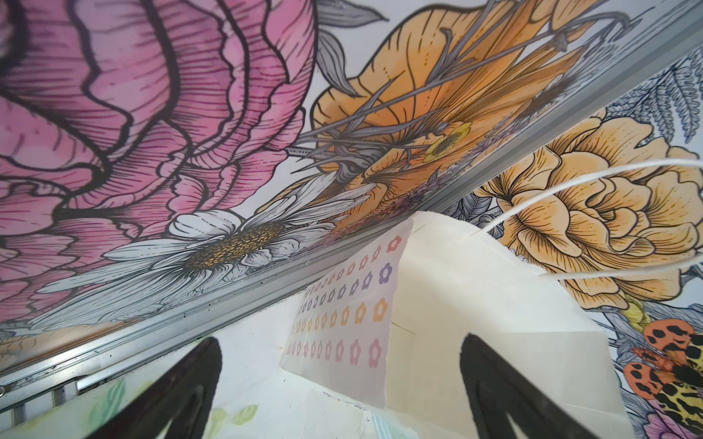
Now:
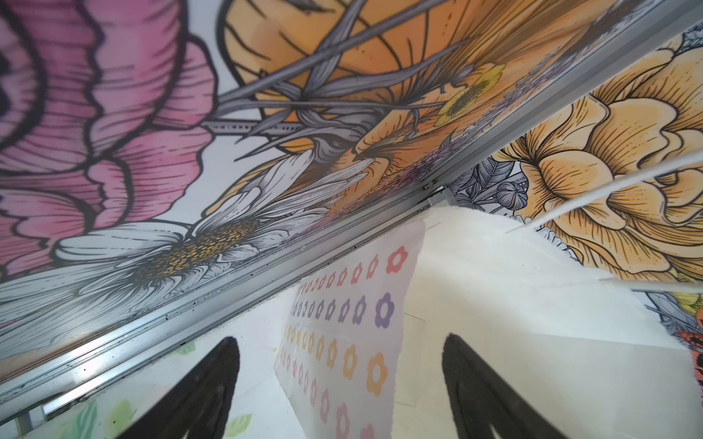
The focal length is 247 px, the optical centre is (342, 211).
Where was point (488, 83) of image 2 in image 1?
[461, 134]
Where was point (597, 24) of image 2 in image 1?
[538, 99]
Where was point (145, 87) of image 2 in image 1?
[272, 129]
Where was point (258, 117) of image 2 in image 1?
[314, 147]
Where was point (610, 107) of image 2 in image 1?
[561, 156]
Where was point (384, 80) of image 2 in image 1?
[388, 129]
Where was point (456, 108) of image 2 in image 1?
[438, 150]
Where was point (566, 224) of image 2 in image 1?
[536, 251]
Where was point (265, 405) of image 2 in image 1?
[270, 398]
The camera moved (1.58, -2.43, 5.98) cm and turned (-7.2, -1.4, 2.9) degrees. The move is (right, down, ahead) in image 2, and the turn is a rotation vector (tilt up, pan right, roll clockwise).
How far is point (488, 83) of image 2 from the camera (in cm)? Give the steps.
In image 1: (461, 134)
Lens distortion: small, but non-square pixels can throw off triangulation
Estimated depth ~ 19.7 cm
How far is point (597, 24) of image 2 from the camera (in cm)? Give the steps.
In image 1: (538, 99)
Lens distortion: small, but non-square pixels can throw off triangulation
Estimated depth ~ 20.7 cm
